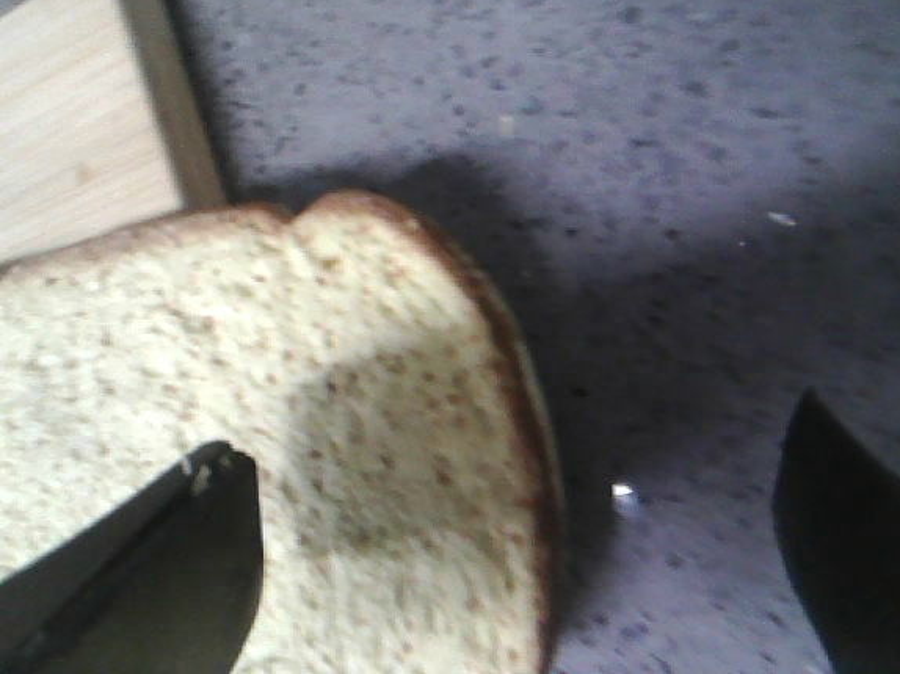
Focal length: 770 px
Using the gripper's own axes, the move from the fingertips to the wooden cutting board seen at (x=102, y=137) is nine centimetres to the left, four centimetres up and eight centimetres forward.
